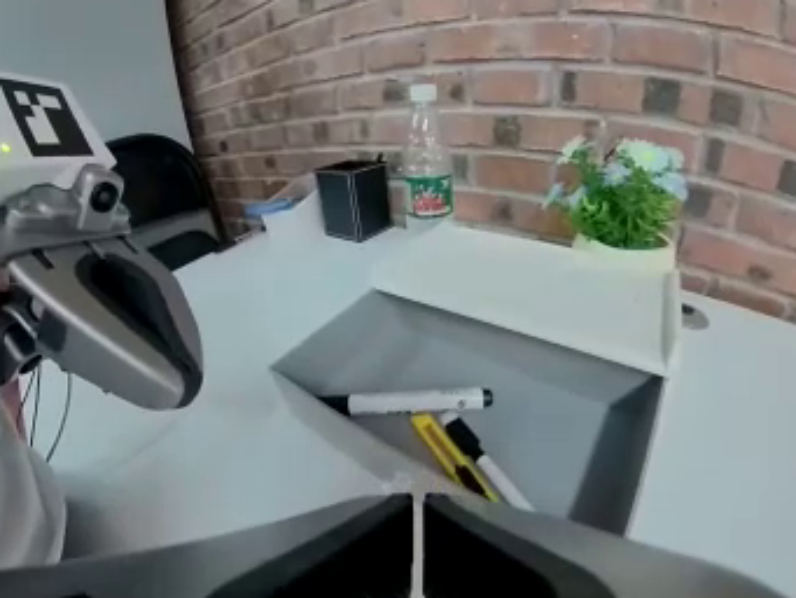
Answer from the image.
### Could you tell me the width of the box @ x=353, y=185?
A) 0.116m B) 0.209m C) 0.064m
A

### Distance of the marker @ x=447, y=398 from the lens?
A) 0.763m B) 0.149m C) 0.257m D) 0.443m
C

